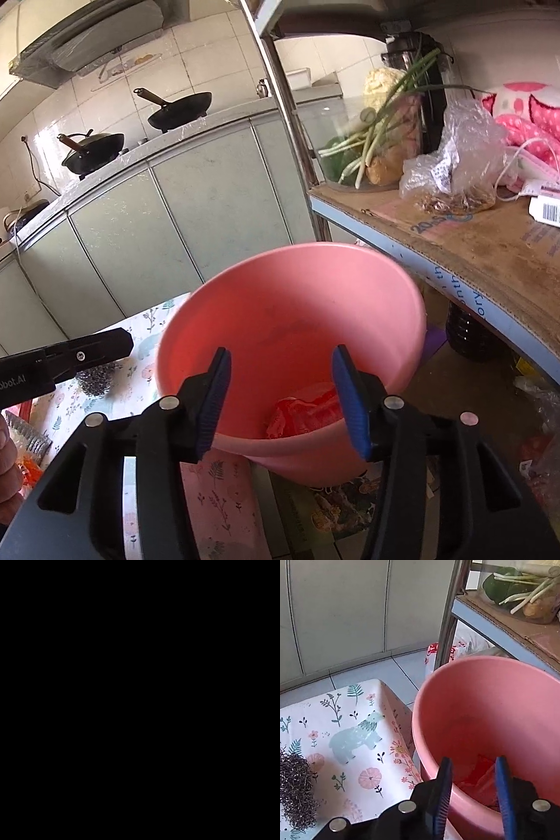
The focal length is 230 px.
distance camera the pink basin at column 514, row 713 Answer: 330 mm
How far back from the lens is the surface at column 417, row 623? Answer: 1076 mm
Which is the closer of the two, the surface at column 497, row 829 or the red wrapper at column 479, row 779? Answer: The surface at column 497, row 829
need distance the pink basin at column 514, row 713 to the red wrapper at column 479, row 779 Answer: 130 mm
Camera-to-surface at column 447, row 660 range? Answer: 625 mm
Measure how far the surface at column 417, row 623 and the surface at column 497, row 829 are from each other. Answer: 1040 mm
